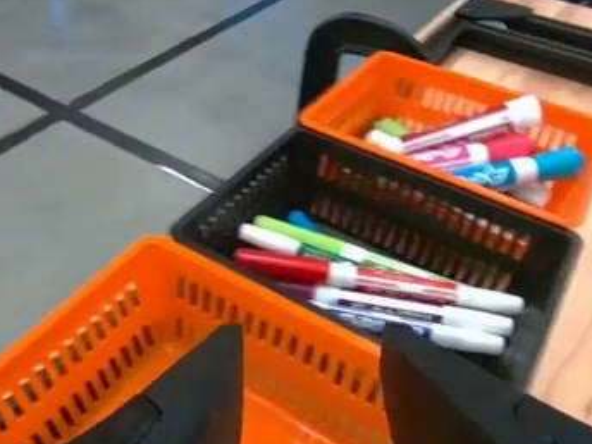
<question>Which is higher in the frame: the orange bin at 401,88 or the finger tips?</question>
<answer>The orange bin at 401,88.</answer>
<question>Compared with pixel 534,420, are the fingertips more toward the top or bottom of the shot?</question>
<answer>Top.</answer>
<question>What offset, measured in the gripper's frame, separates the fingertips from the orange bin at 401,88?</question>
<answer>Right by 81 millimeters, then up by 33 millimeters, then forward by 295 millimeters.</answer>
